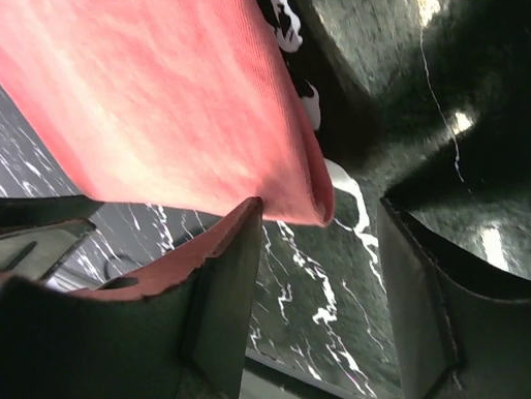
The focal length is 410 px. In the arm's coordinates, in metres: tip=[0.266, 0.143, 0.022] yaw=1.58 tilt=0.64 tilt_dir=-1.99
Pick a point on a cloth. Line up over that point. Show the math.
Cloth: pixel (134, 52)
Spot straight below the gripper: (318, 208)
Error right in the picture ≈ -0.080 m
Error up in the picture ≈ 0.046 m
Picture right, in the arm's axes = (cos(yaw), sin(yaw)) = (cos(1.58), sin(1.58)) = (-0.009, 1.000)
Picture up, in the arm's axes = (-sin(yaw), cos(yaw)) = (-1.000, -0.009)
Move = error right · picture right + error up · picture up = -0.080 · (-0.009, 1.000) + 0.046 · (-1.000, -0.009) = (-0.045, -0.080) m
New position = tip + move = (0.266, 0.143) + (-0.045, -0.080) = (0.221, 0.063) m
Distance to move = √((-0.045)² + (-0.080)²) = 0.092 m
Lined up to begin with (within 0.02 m)? 0.092 ≥ 0.02, so no
